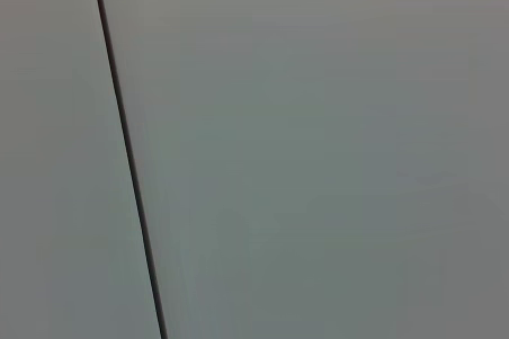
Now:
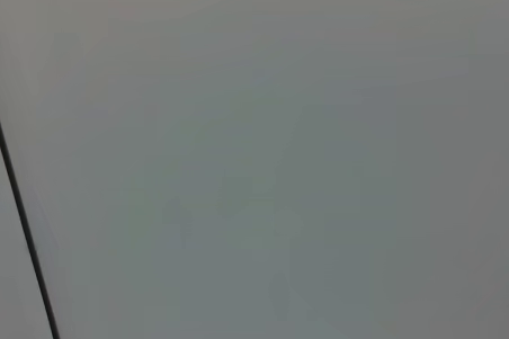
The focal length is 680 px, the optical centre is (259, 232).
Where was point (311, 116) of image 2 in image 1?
[449, 292]
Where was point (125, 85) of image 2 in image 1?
[272, 262]
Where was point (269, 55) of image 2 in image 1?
[407, 233]
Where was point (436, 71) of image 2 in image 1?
out of view
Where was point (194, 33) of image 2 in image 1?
[336, 213]
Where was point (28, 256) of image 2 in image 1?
out of view
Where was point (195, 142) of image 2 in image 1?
[335, 317]
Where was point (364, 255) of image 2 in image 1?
out of view
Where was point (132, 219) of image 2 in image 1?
out of view
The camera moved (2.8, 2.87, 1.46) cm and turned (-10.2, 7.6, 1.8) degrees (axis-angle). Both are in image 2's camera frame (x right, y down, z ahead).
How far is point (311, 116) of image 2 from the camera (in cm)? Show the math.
In image 1: (449, 292)
Lens distortion: small
Corrected for the turn = (449, 292) rotated by (10.2, -7.6, -1.8) degrees = (354, 166)
Shift in y = 166 - 116 = 50 px
Pixels from centre = 166 - 232 = -66 px
Depth = (focal length * move down - pixels from centre * move ahead) / shift = (680 * 2.87 - (-66) * 1.46) / 50 = (1951.6 - (-96.36)) / 50 = 2047.96 / 50 = 41.0 cm
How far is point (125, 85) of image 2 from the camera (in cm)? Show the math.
In image 1: (272, 262)
Lens distortion: small
Corrected for the turn = (272, 262) rotated by (10.2, -7.6, -1.8) degrees = (180, 141)
Shift in y = 141 - 85 = 56 px
Pixels from centre = 141 - 232 = -91 px
Depth = (focal length * move down - pixels from centre * move ahead) / shift = (680 * 2.87 - (-91) * 1.46) / 56 = (1951.6 - (-132.86)) / 56 = 2084.46 / 56 = 37.2 cm
